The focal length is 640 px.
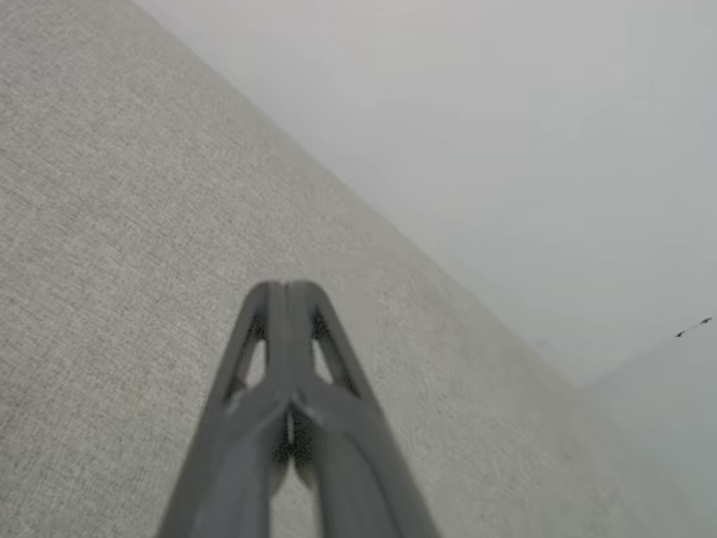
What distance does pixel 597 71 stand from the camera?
63.4 cm

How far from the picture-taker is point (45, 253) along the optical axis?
223 millimetres

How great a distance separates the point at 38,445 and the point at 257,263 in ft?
0.486

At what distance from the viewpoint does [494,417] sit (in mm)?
417

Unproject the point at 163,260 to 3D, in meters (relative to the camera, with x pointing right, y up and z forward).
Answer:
(-0.082, 0.004, 0.266)

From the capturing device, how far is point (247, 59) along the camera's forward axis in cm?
60.2

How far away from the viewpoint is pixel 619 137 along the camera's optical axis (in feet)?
2.238

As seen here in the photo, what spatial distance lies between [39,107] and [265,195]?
13.6cm

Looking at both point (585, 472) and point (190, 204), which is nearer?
point (190, 204)

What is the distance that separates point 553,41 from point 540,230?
8.81 inches

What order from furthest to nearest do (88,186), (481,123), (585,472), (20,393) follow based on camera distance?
(481,123), (585,472), (88,186), (20,393)

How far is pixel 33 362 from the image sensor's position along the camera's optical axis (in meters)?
0.198

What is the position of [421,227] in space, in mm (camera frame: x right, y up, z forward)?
(69, 49, 743)

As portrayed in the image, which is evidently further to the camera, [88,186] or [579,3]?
[579,3]

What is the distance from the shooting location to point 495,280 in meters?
0.799

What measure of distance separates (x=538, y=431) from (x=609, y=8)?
15.27 inches

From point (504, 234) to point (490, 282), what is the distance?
0.071m

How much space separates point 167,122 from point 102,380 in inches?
6.70

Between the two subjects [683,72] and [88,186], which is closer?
[88,186]

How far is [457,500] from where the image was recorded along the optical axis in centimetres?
33.2

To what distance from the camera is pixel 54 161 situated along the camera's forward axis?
0.823ft

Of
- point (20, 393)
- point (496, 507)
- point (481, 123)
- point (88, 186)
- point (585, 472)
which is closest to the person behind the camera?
point (20, 393)

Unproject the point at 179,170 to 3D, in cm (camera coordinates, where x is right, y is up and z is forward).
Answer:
(-9.0, 5.0, 31.4)
